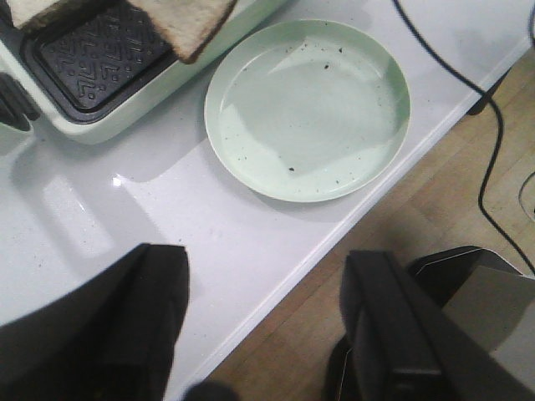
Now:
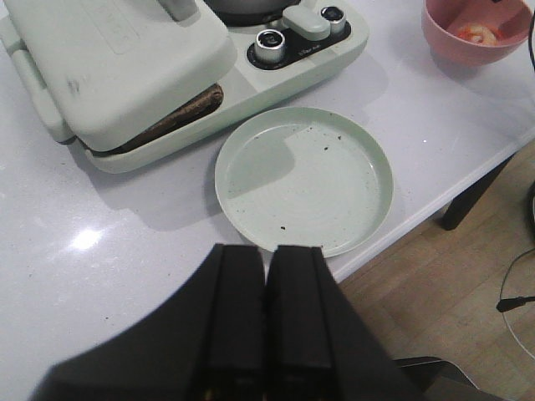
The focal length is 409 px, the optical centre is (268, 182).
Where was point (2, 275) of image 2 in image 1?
[12, 269]
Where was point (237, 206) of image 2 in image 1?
[237, 154]
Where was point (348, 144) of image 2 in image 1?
[351, 56]
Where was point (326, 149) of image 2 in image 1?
[327, 67]
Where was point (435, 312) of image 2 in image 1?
[467, 202]
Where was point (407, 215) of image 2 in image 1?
[429, 128]
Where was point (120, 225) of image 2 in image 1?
[118, 197]
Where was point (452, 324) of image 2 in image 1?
[486, 211]
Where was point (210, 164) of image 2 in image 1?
[199, 110]
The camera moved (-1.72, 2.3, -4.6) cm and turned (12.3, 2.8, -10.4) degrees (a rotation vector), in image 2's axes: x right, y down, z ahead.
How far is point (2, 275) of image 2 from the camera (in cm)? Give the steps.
In image 1: (12, 269)
Lens distortion: small
Corrected for the turn = (12, 269) rotated by (-12.3, -2.8, 10.4) degrees = (-55, 315)
Shift in x = -55 - 2 = -57 px
Pixels from centre = -55 - 268 = -323 px
Depth = (focal length × move right - pixels from centre × move ahead) / shift = (409 × (-1.72) - (-323) × (-4.6)) / (-57) = (-703.48 - 1485.8) / (-57) = -2189.28 / (-57) = 38.4 cm
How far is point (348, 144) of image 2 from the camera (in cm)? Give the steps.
In image 1: (351, 56)
Lens distortion: small
Corrected for the turn = (351, 56) rotated by (-12.3, -2.8, 10.4) degrees = (340, 162)
Shift in y = 162 - 144 = 18 px
Pixels from centre = 162 - 182 = -20 px
Depth = (focal length × move down - pixels from centre × move ahead) / shift = (409 × 2.3 - (-20) × (-4.6)) / 18 = (940.7 - 92) / 18 = 848.7 / 18 = 47.2 cm
